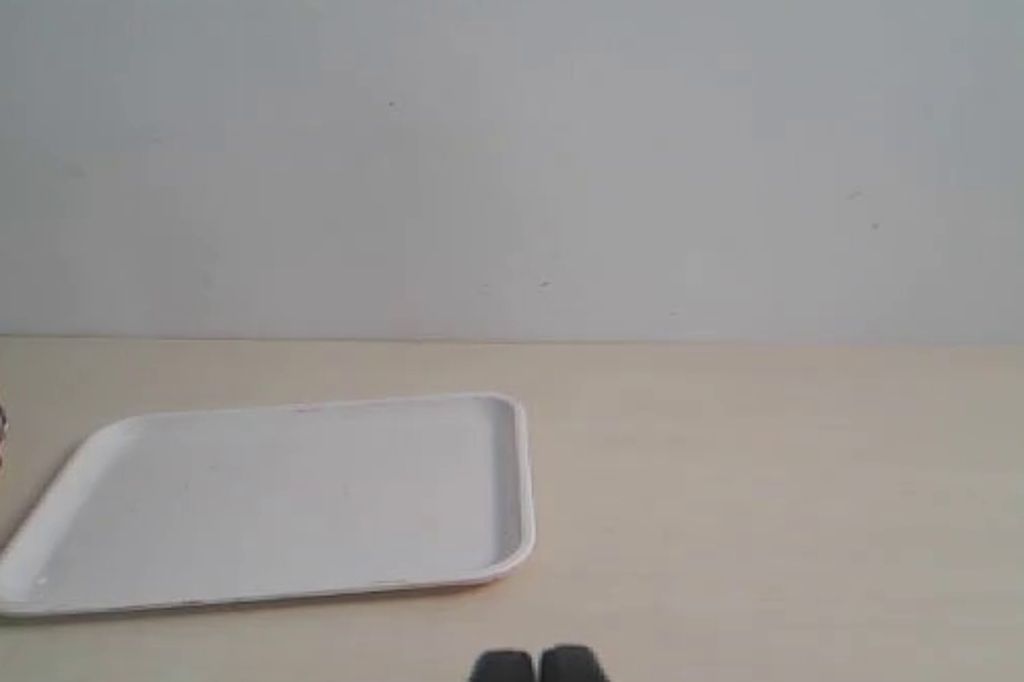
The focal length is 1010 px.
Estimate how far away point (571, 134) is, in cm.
64.5
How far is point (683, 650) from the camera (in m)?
0.429
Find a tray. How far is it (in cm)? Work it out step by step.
Position in the image: (277, 501)
Endpoints: (24, 521), (530, 485)
Size in pixels = √((530 − 24)² + (521 − 485)²) = 507 px
Real size ≈ 26.6 cm
Distance = focal length × real size / size in pixels = 1010 × 26.6 / 507 = 53.0 cm
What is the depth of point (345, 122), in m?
0.668
